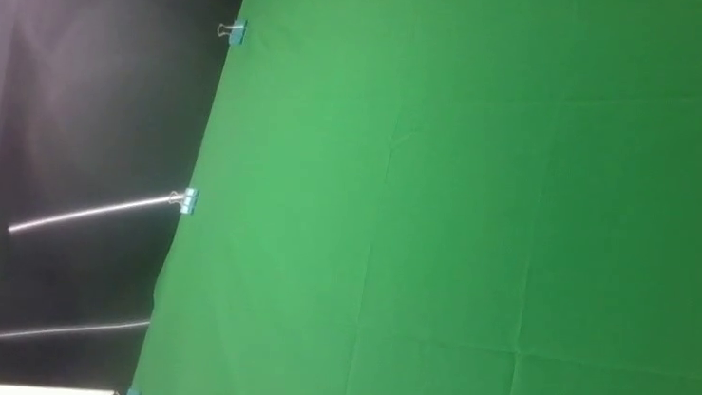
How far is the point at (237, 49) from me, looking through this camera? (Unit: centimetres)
103.5
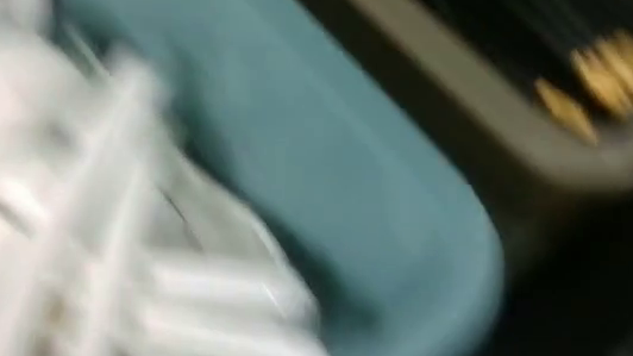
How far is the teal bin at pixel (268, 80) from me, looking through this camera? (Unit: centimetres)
33.8
